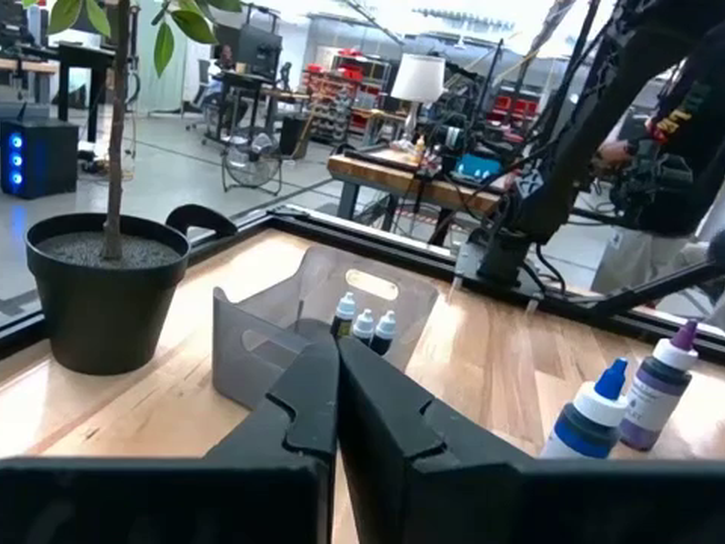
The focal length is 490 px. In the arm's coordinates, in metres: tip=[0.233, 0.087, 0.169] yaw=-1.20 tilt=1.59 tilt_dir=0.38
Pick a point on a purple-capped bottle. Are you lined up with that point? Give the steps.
Purple-capped bottle: at (663, 377)
Going straight down, the gripper lands: below the picture
Gap right in the picture ≈ 0.320 m
Gap up in the picture ≈ 0.262 m
Picture right, in the arm's axes = (cos(yaw), sin(yaw)) = (cos(-1.20), sin(-1.20)) = (0.362, -0.932)
Picture up, in the arm's axes = (-sin(yaw), cos(yaw)) = (0.932, 0.362)
Move = gap right * picture right + gap up * picture up = 0.320 * (0.362, -0.932) + 0.262 * (0.932, 0.362) = (0.360, -0.203) m
New position = tip + move = (0.233, 0.087) + (0.360, -0.203) = (0.593, -0.116) m
Distance to move = sqrt(0.360^2 + (-0.203)^2) = 0.413 m
Lined up (within 0.02 m)? 0.413 >= 0.02, so no
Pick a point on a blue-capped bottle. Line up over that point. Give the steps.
Blue-capped bottle: at (583, 438)
Going straight down, the gripper lands: below the picture
Gap right in the picture ≈ 0.192 m
Gap up in the picture ≈ 0.160 m
Picture right, in the arm's axes = (cos(yaw), sin(yaw)) = (cos(-1.20), sin(-1.20)) = (0.362, -0.932)
Picture up, in the arm's axes = (-sin(yaw), cos(yaw)) = (0.932, 0.362)
Move = gap right * picture right + gap up * picture up = 0.192 * (0.362, -0.932) + 0.160 * (0.932, 0.362) = (0.219, -0.121) m
New position = tip + move = (0.233, 0.087) + (0.219, -0.121) = (0.452, -0.034) m
Distance to move = sqrt(0.219^2 + (-0.121)^2) = 0.250 m
Lined up to begin with (within 0.02 m)? 0.250 >= 0.02, so no
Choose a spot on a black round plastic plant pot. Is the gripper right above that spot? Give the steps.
Black round plastic plant pot: at (103, 302)
Going straight down, the gripper lands: below the picture
Gap right in the picture ≈ -0.131 m
Gap up in the picture ≈ 0.220 m
Picture right, in the arm's axes = (cos(yaw), sin(yaw)) = (cos(-1.20), sin(-1.20)) = (0.362, -0.932)
Picture up, in the arm's axes = (-sin(yaw), cos(yaw)) = (0.932, 0.362)
Move = gap right * picture right + gap up * picture up = -0.131 * (0.362, -0.932) + 0.220 * (0.932, 0.362) = (0.158, 0.202) m
New position = tip + move = (0.233, 0.087) + (0.158, 0.202) = (0.391, 0.289) m
Distance to move = sqrt(0.158^2 + 0.202^2) = 0.256 m
Lined up (within 0.02 m)? 0.256 >= 0.02, so no
